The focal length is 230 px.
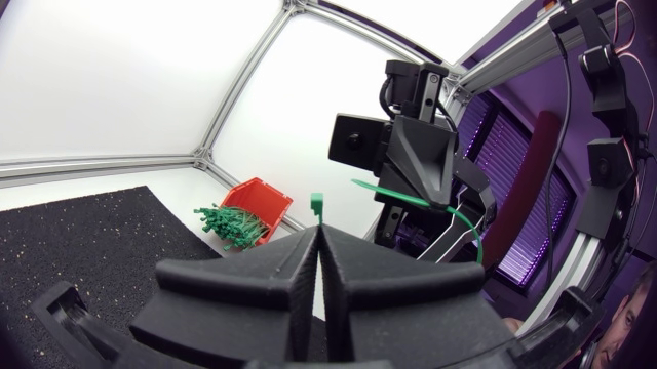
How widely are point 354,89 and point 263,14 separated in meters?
0.445

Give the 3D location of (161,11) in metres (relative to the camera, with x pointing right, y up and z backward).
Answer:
(-0.367, 0.364, -0.358)

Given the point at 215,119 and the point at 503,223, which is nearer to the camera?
the point at 215,119

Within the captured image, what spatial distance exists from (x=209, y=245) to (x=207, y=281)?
51.1 cm

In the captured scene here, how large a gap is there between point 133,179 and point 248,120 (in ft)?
1.561

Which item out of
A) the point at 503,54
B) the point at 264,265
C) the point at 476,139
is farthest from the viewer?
the point at 476,139

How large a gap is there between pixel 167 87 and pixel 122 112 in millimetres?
157

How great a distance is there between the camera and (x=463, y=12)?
0.397 m

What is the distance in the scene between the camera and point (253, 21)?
684mm

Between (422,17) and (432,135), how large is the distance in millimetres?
594

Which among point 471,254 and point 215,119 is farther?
point 471,254

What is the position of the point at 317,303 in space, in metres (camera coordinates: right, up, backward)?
(-0.003, -0.325, -0.485)

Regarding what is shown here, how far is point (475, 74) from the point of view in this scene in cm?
54.5

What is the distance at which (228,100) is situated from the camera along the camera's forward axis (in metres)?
0.816

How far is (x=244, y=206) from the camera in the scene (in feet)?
2.327

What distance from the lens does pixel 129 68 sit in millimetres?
375

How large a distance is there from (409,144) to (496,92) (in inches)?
105.22

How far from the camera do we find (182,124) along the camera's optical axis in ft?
2.238

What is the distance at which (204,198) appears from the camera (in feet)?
2.156

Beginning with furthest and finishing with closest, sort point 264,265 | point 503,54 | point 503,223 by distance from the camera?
point 503,223 > point 503,54 > point 264,265

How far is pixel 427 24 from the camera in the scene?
53.7 centimetres

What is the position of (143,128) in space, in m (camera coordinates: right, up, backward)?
(-0.503, 0.110, -0.522)

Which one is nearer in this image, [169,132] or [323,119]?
[169,132]
